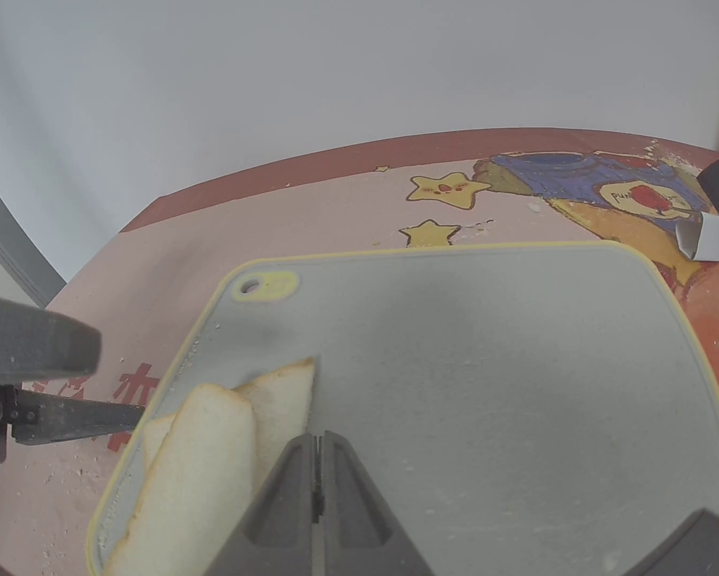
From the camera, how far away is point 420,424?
87mm

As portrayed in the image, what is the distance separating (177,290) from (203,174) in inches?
11.83

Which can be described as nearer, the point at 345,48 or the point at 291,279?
the point at 291,279

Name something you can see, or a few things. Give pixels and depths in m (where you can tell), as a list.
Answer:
- small white block [711,237]
- bread [204,485]
- yellow-rimmed cutting board [502,401]: 0.087 m

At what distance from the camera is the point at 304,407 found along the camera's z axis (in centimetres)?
9.7

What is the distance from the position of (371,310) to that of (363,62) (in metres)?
0.303

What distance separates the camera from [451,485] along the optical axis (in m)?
0.071

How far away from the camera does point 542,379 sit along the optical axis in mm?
89

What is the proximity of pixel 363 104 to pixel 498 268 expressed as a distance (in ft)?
0.908

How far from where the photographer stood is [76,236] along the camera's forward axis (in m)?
0.528

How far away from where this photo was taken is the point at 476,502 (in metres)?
0.066

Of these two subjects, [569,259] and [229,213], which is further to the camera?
[229,213]

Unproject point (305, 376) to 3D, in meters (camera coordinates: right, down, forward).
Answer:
(-0.021, 0.034, 0.104)

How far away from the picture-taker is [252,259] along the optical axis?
0.188 metres

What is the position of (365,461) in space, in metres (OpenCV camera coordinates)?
(0.003, 0.056, 0.081)

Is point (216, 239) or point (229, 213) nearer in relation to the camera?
point (216, 239)

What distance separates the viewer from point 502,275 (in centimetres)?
12.9

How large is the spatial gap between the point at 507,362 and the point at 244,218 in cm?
24.0
